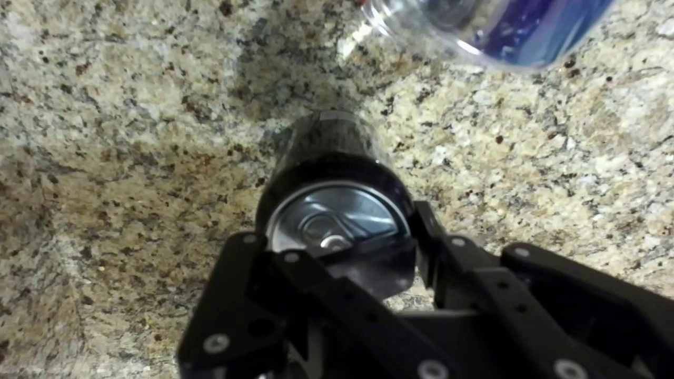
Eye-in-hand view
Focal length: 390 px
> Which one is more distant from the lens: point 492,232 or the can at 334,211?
Point 492,232.
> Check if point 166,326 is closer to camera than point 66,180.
No.
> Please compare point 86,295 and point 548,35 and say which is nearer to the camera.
Point 548,35.
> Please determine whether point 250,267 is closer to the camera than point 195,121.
Yes.
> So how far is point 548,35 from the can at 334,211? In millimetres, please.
93 millimeters.
